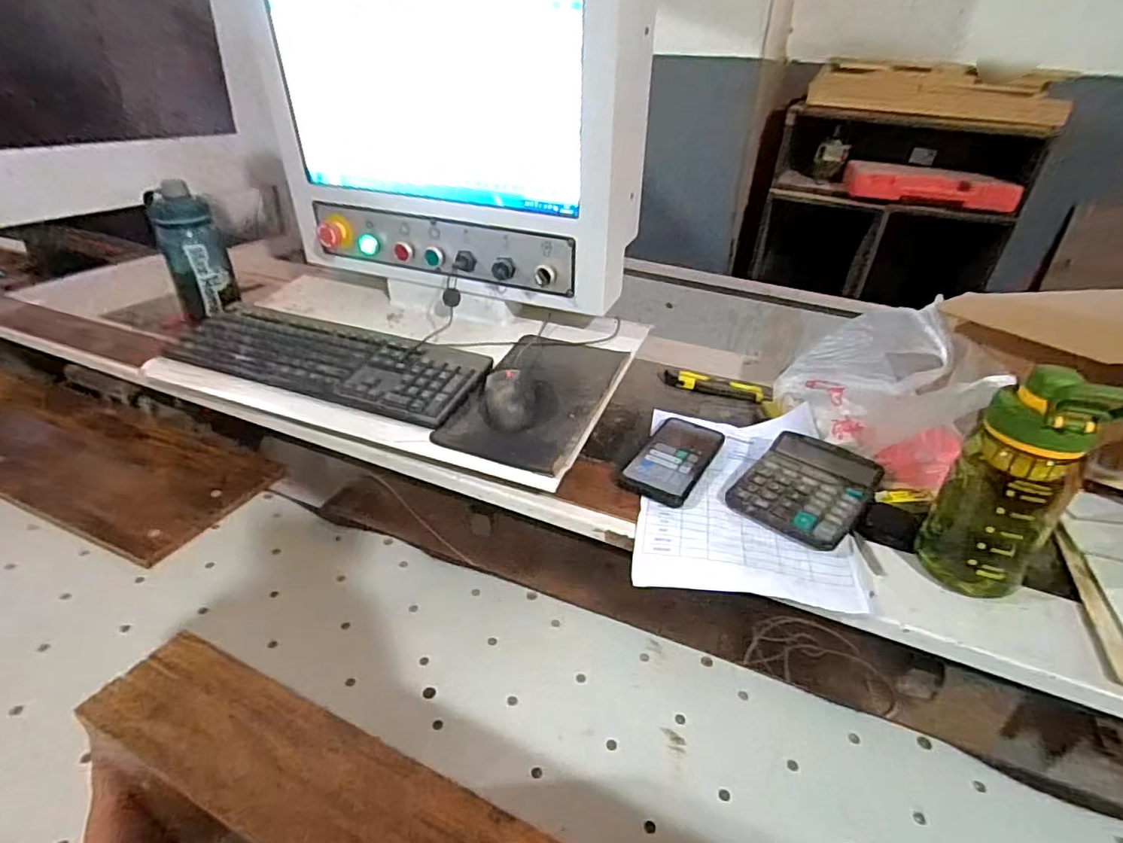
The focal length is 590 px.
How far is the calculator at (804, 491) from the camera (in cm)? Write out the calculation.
Endpoints: (750, 466), (862, 517)
True size ≈ 13.1 cm
Apparent size = sqrt((862 - 750)^2 + (517 - 466)^2) = 123 px
Depth = focal length * true size / apparent size = 590 * 13.1 / 123 = 62.8 cm
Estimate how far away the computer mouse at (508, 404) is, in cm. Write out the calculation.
Endpoints: (509, 368), (509, 433)
True size ≈ 7.4 cm
Apparent size = 433 - 368 = 65 px
Depth = focal length * true size / apparent size = 590 * 7.4 / 65 = 67.2 cm
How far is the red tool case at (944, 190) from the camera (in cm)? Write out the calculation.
Endpoints: (842, 177), (1022, 197)
True size ≈ 43.2 cm
Apparent size = sqrt((1022 - 842)^2 + (197 - 177)^2) = 181 px
Depth = focal length * true size / apparent size = 590 * 43.2 / 181 = 140.8 cm
